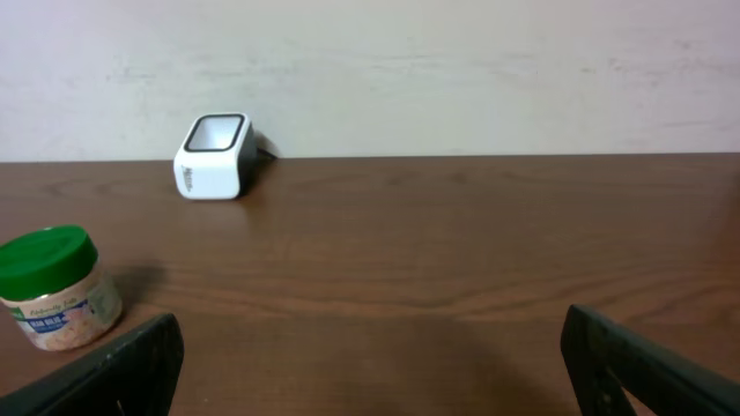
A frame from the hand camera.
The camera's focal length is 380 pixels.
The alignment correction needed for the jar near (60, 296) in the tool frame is 229 mm to the left and 105 mm down.
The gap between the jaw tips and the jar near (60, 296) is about 294 mm.
